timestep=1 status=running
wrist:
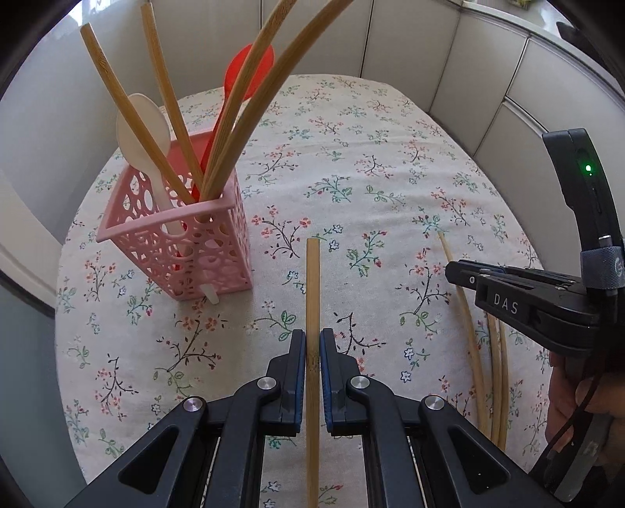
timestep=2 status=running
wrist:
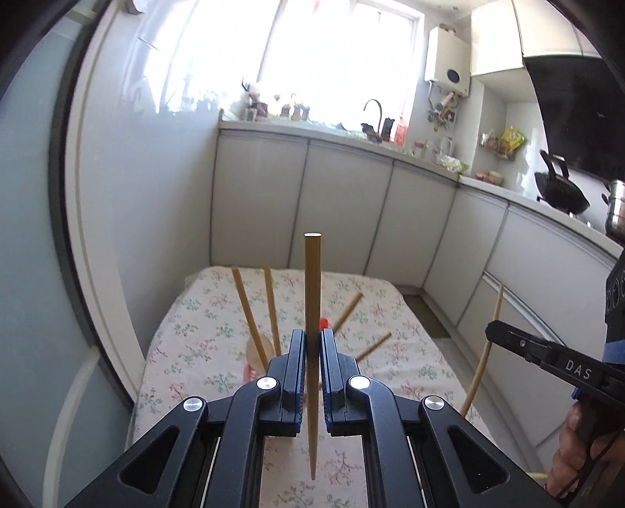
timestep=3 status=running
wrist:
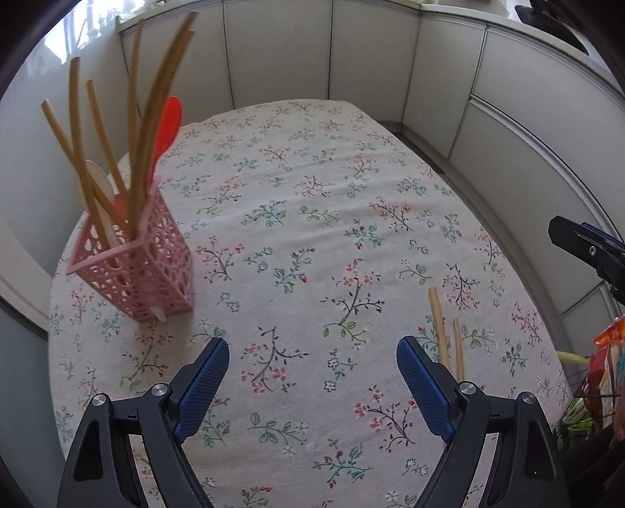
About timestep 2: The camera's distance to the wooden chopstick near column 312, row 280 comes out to eleven centimetres.
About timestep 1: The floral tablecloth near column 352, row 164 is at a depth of twenty-seven centimetres.
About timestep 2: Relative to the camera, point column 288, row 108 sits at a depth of one hundred thirty-two centimetres.
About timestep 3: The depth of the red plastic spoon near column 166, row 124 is thirteen centimetres.
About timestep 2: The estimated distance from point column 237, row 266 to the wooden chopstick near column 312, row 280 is one hundred fourteen centimetres.
